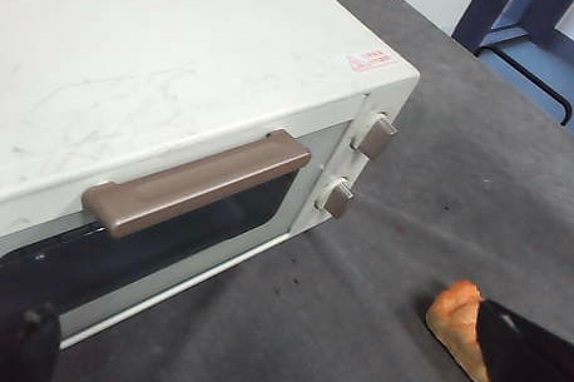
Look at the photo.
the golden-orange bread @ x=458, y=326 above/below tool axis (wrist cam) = 224 mm down
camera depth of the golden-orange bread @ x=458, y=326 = 505 mm
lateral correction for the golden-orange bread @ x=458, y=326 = right
